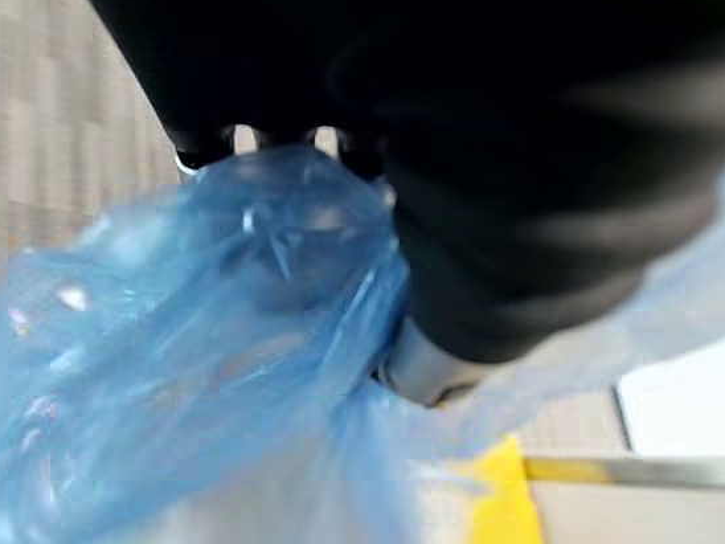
ok so point (159, 143) and point (48, 224), which one is further away from the camera in this shot
A) point (48, 224)
B) point (159, 143)
Answer:
B
Say the depth of point (446, 265).
A) 4.8 inches
B) 2.4 inches
Answer:
B
Verify: point (40, 5) has smaller depth from the camera than point (553, 309).
A) Yes
B) No
Answer:
B
Camera-to-point (621, 109) range?
A) 1.6 inches
B) 0.8 inches
Answer:
A
Would point (435, 340) be more than 7.7 inches from the camera in this shot?
A) Yes
B) No
Answer:
B
